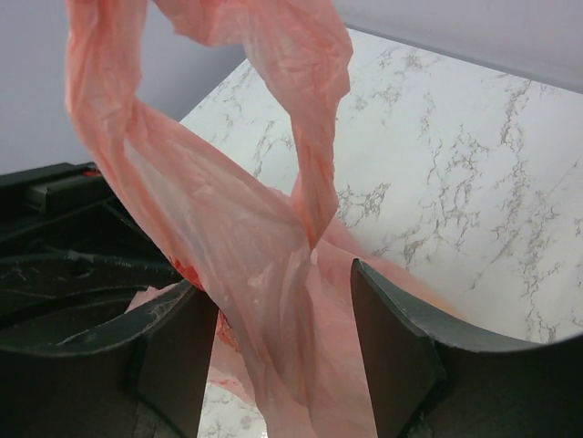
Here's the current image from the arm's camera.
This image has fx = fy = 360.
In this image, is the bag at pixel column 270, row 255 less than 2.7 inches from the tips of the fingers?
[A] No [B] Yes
[B] Yes
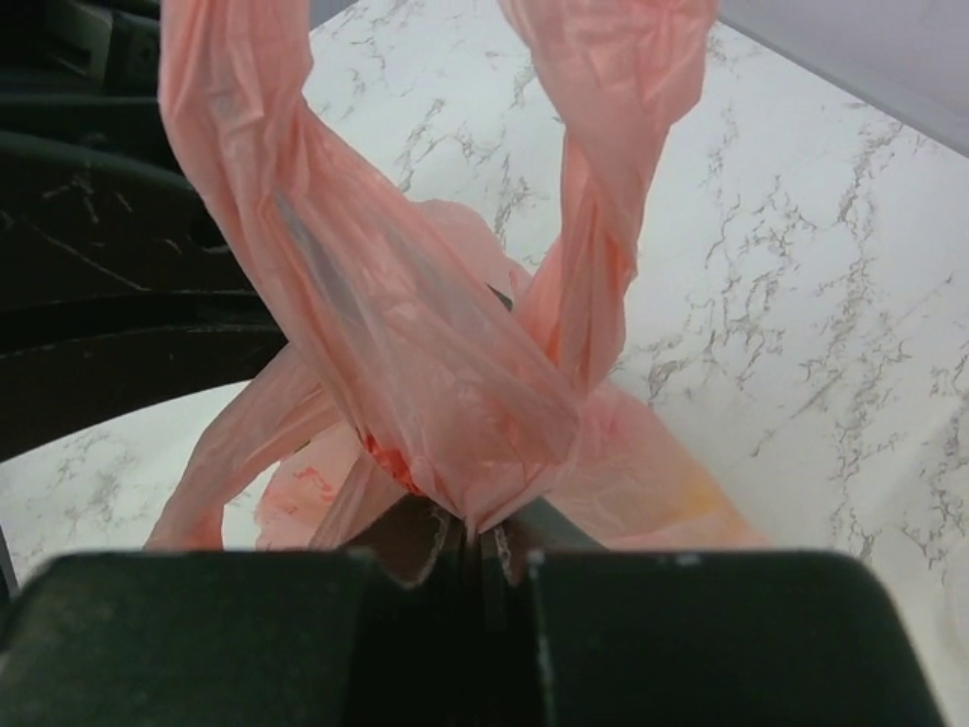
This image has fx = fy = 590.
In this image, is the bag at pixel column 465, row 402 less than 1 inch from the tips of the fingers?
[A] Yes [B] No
[B] No
